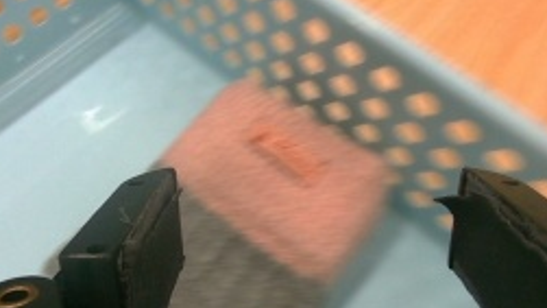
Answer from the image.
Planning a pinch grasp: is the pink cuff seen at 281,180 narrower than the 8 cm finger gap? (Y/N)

Y

